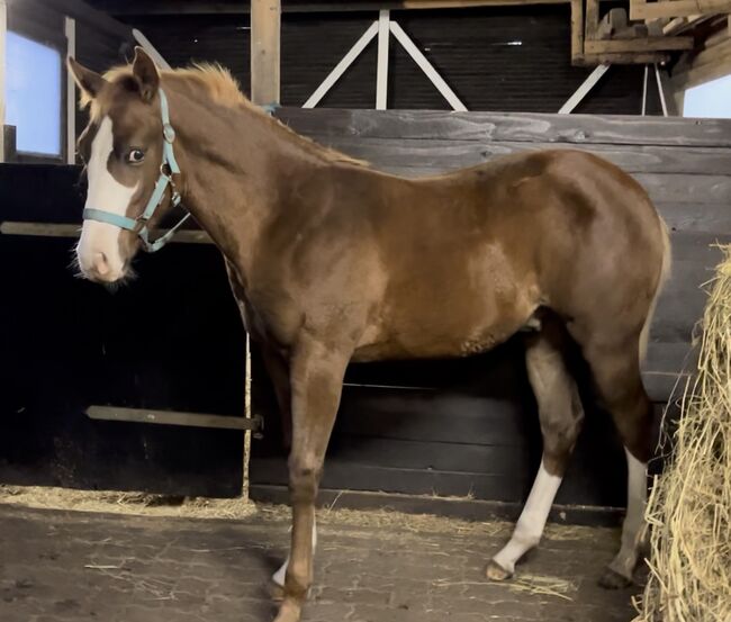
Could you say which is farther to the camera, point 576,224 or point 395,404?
point 395,404

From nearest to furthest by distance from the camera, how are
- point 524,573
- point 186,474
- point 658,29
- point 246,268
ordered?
point 246,268 < point 524,573 < point 186,474 < point 658,29

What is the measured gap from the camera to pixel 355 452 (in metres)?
2.88

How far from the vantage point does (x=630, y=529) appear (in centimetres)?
237

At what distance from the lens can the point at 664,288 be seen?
2617 millimetres

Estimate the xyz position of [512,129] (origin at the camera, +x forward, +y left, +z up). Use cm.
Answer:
(262, -53, 65)

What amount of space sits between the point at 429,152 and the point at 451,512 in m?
1.38

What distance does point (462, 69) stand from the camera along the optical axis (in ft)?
19.6

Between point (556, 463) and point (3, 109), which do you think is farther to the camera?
point (3, 109)

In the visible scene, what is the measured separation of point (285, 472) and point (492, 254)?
1276 millimetres

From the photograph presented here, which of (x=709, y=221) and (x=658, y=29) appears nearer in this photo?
(x=709, y=221)

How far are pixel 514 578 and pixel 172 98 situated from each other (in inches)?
71.4

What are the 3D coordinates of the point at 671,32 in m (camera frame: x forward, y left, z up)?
(4.74, -1.99, 1.81)

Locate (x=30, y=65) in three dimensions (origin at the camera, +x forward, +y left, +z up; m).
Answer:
(5.13, 2.35, 1.72)

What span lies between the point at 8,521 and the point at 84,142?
1.62 m

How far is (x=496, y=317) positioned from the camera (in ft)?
7.36

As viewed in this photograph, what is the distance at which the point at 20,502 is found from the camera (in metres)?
2.91

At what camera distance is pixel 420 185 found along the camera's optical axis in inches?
88.5

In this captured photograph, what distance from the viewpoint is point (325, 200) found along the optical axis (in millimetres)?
2113

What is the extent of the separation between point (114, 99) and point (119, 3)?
479 cm

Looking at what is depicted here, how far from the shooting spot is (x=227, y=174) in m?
2.03

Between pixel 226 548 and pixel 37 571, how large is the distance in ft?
2.00

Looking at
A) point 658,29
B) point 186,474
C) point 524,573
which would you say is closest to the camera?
point 524,573
